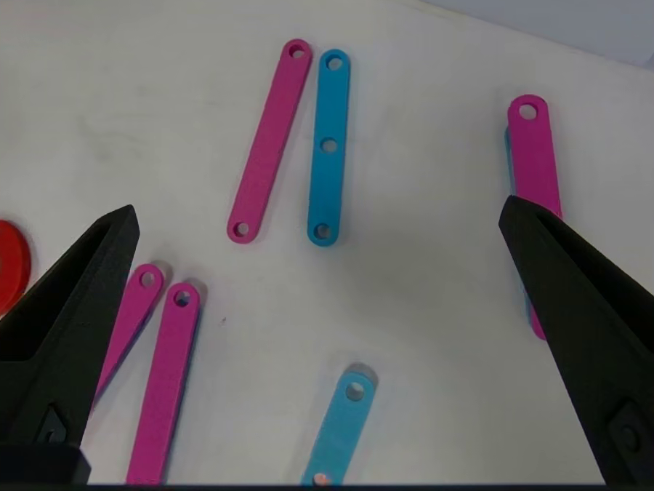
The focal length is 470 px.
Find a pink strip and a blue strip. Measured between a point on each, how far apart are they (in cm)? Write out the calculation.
Pink strip: at (277, 115), depth ≈ 28.2 cm
Blue strip: at (326, 184), depth ≈ 27.2 cm
Gap in the image plane ≈ 5.1 cm
Depth gap = 28.2 − 27.2 = 1.0 cm
Distance = √(gap in the image plane² + depth gap²) = √(5.1² + 1.0²) = 5.2 cm
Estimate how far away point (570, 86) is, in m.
0.27
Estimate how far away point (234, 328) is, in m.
0.28
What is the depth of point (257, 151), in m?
0.28
